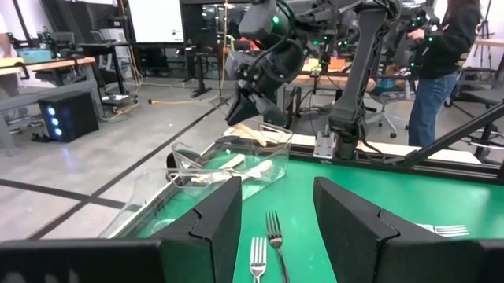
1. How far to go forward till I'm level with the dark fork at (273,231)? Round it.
Roughly 11 inches.
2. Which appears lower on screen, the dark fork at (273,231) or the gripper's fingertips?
The dark fork at (273,231).
